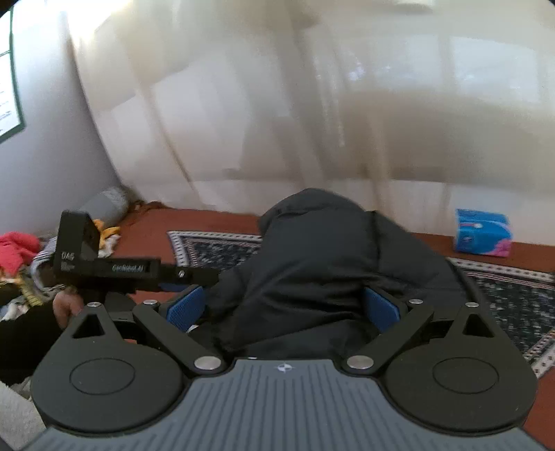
depth to the point at <109, 181>: 94.1 cm
straight-line distance the sheer cream curtain @ <312, 104> to the point at <109, 181>: 95.0 cm
range to the small blue tissue pack @ <484, 232>: 38.3 cm
distance from camera to the sheer cream curtain @ <312, 104>: 47.5 cm
